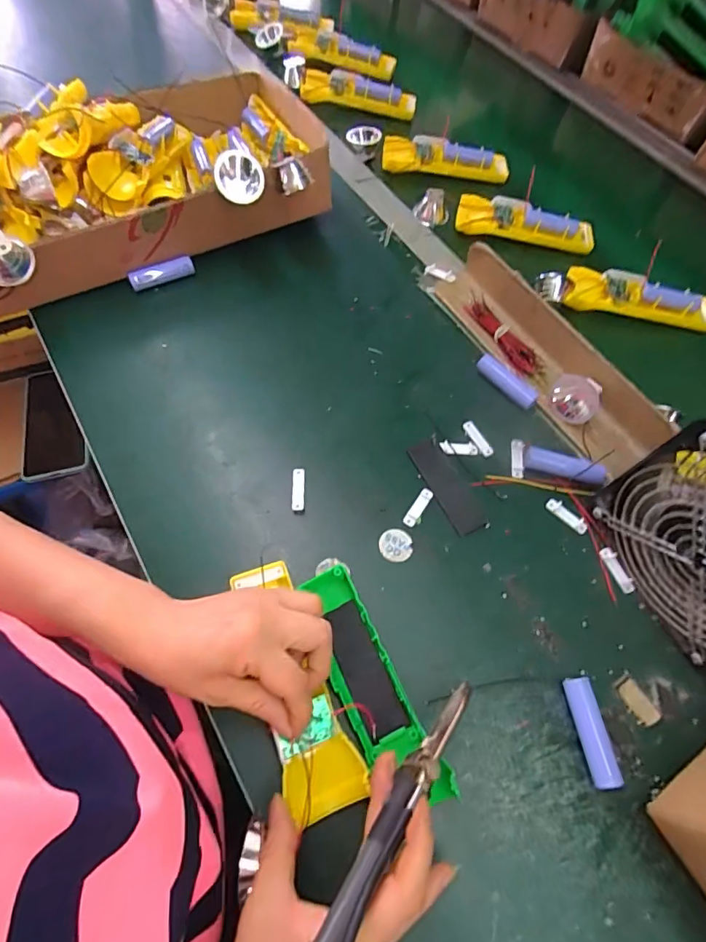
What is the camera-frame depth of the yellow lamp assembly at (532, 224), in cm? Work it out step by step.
Edges: (456, 210), (593, 235)
Physical size across the line of sight ≈ 16.8 cm
Size in the image = √((593 − 456)² + (235 − 210)²) = 139 px
Focal length ≈ 480 px
Depth = focal length × physical size / size in the image = 480 × 16.8 / 139 = 58.0 cm
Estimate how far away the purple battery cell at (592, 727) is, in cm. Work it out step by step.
Edges: (575, 677), (612, 790)
Physical size across the line of sight ≈ 8.2 cm
Size in the image = √((612 − 575)² + (790 − 677)²) = 119 px
Depth = focal length × physical size / size in the image = 480 × 8.2 / 119 = 33.1 cm
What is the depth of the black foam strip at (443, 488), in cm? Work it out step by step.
Edges: (421, 443), (478, 530)
Physical size across the line of sight ≈ 9.1 cm
Size in the image = √((478 − 421)² + (530 − 443)²) = 104 px
Depth = focal length × physical size / size in the image = 480 × 9.1 / 104 = 42.0 cm
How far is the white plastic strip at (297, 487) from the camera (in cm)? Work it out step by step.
Edges: (298, 468), (297, 512)
Physical size across the line of sight ≈ 3.7 cm
Size in the image = √((298 − 297)² + (512 − 468)²) = 44 px
Depth = focal length × physical size / size in the image = 480 × 3.7 / 44 = 40.4 cm
